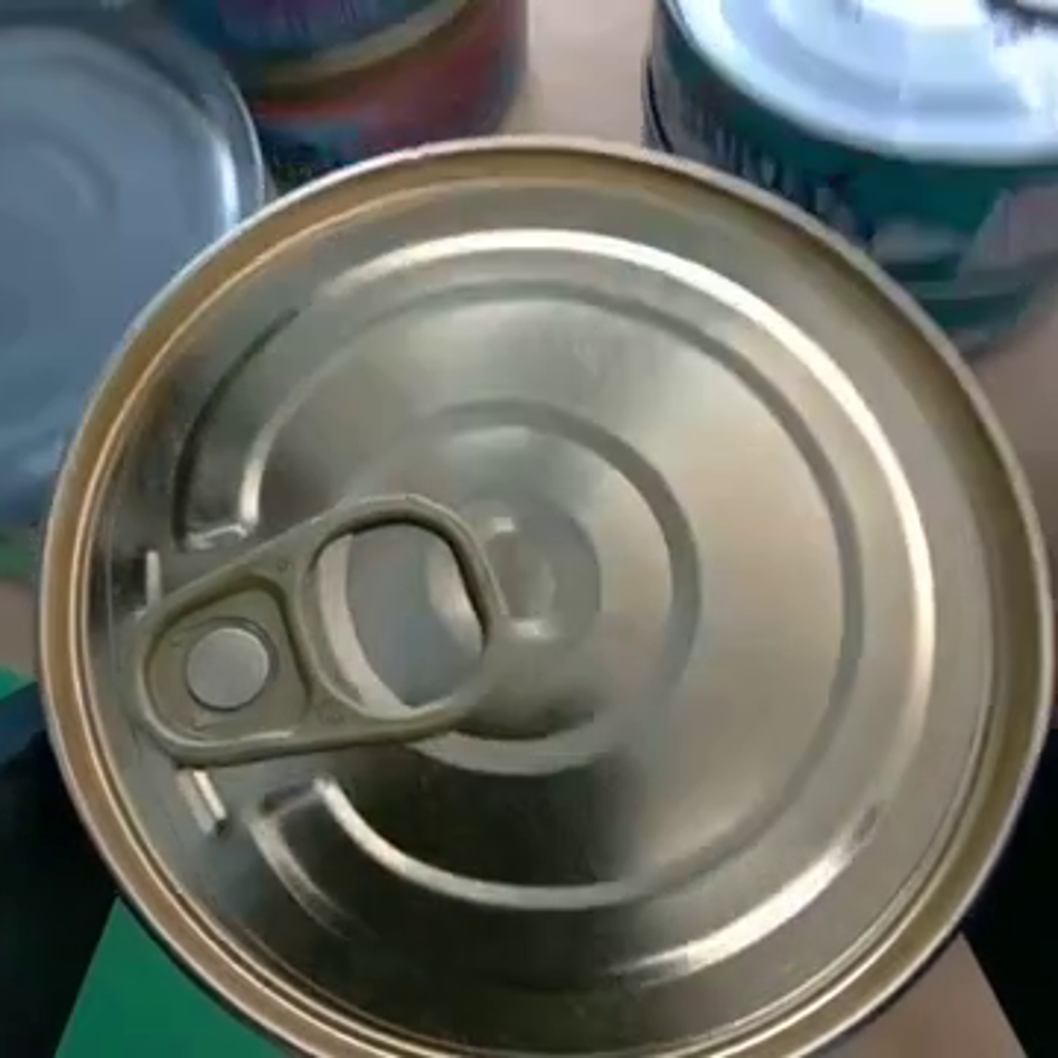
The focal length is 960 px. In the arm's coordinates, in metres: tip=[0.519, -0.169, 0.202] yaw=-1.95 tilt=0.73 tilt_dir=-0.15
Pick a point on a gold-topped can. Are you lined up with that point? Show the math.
Gold-topped can: at (542, 589)
Where the gripper would land if lowered straight down: (545, 693)
Offset right in the image ≈ 0.004 m
Offset up in the image ≈ 0.005 m
Image right, in the arm's axes = (cos(yaw), sin(yaw)) = (cos(-1.95), sin(-1.95)) = (-0.370, -0.929)
Image up, in the arm's axes = (-sin(yaw), cos(yaw)) = (0.929, -0.370)
Move = offset right × image right + offset up × image up = 0.004 × (-0.370, -0.929) + 0.005 × (0.929, -0.370) = (0.003, -0.006) m
Goal = tip + move = (0.519, -0.169) + (0.003, -0.006) = (0.522, -0.175) m
Distance to move = √(0.003² + (-0.006)²) = 0.007 m
Lined up (within 0.02 m)? 0.007 < 0.02, so yes
